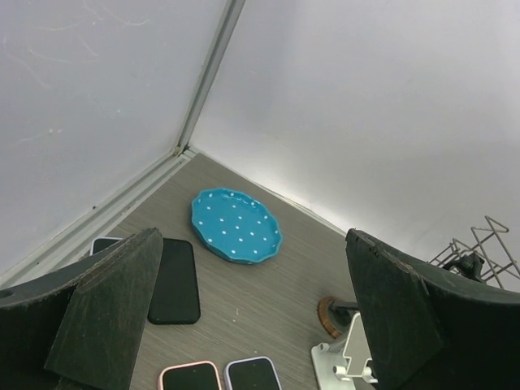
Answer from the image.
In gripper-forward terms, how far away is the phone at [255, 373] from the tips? about 0.4 in
